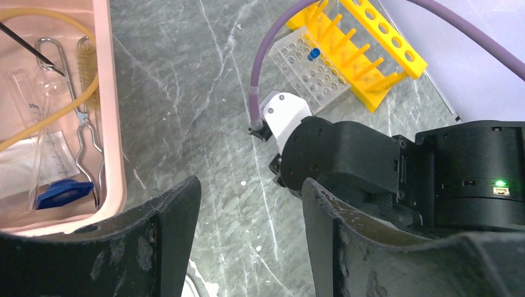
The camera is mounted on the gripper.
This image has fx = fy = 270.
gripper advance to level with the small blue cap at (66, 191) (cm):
7.1
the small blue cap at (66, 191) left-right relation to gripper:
left
